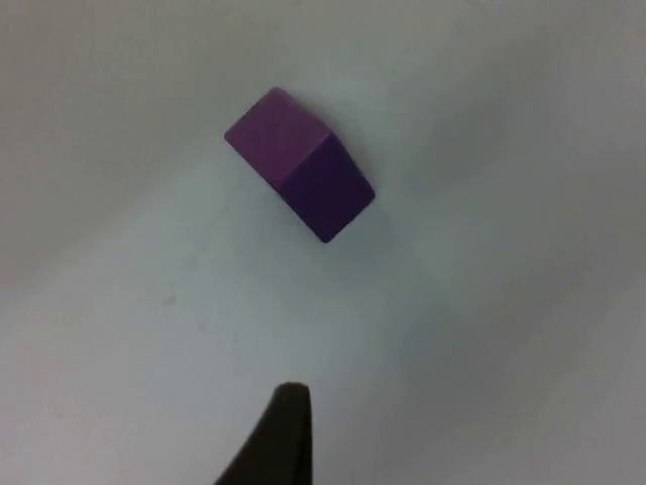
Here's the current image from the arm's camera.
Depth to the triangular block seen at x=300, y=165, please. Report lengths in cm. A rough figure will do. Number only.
20
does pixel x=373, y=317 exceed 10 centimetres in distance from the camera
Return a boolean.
True
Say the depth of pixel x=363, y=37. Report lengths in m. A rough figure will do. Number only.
0.24
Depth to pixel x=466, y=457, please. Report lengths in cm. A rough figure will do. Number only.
25
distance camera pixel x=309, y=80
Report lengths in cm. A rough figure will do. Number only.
24
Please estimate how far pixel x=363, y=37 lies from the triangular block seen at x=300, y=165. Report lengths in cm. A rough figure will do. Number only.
7
